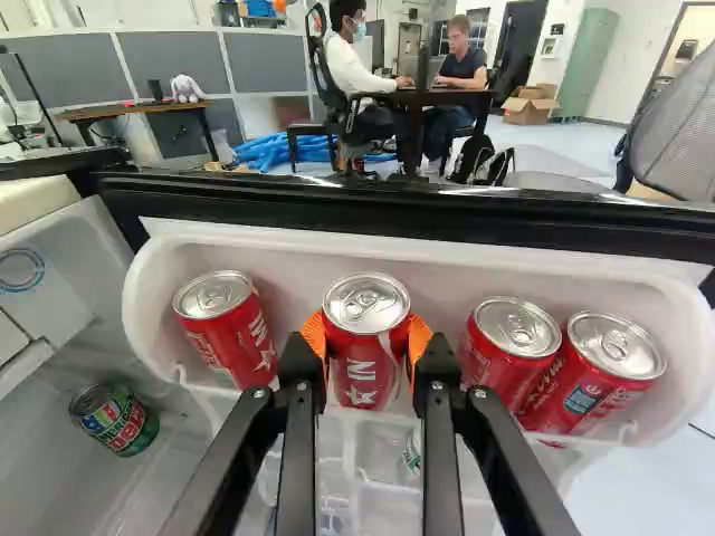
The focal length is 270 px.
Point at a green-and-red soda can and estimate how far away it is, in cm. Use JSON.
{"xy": [115, 420], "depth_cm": 34.7}
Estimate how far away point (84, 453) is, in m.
0.38
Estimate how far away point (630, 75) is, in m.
4.77
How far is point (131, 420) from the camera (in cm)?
36.5
